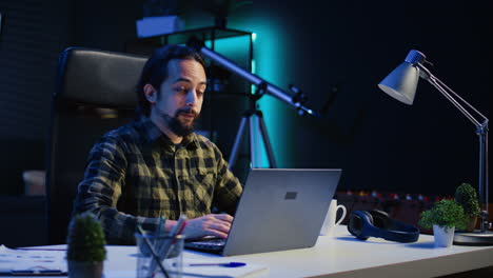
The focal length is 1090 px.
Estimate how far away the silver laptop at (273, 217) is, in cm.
275.8
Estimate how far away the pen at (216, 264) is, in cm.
255.6
